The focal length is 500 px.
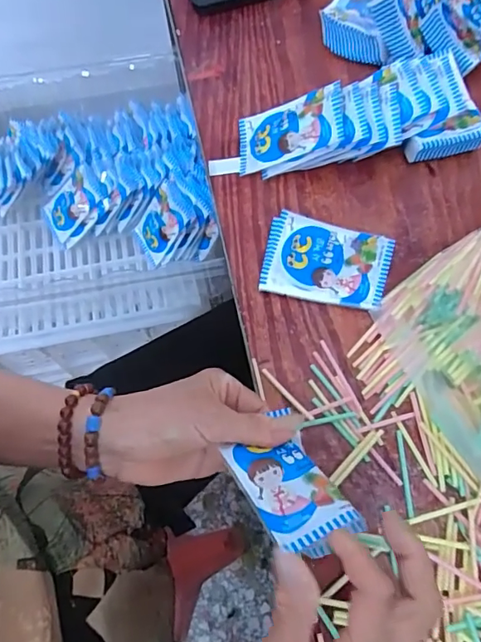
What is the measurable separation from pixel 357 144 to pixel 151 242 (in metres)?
0.33

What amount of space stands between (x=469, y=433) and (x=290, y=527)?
0.17 metres

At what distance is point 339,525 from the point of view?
0.26 meters

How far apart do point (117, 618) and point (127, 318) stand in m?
0.38

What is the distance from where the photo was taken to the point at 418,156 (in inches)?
18.40

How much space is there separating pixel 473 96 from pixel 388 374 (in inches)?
11.93

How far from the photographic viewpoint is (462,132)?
1.505 ft

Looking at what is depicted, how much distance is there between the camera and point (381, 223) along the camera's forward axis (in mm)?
460

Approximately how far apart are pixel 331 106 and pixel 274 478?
0.33 metres

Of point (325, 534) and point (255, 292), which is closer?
point (325, 534)

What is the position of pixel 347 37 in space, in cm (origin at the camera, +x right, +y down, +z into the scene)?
(11.1, -29.1, 51.9)

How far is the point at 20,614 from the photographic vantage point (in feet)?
0.90

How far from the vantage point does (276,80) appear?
52.8cm

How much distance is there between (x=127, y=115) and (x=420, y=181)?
43.7 centimetres

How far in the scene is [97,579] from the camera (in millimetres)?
373

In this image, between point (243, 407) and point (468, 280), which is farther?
point (468, 280)

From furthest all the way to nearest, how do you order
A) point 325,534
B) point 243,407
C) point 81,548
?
1. point 81,548
2. point 243,407
3. point 325,534

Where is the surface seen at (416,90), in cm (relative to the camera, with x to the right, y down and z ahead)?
(15.9, -20.7, 45.4)

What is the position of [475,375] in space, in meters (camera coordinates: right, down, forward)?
(0.174, 0.041, 0.367)

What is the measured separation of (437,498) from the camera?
364 mm

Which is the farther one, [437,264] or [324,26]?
[324,26]

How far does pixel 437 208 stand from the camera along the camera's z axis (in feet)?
1.51

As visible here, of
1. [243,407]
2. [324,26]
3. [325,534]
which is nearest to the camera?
[325,534]
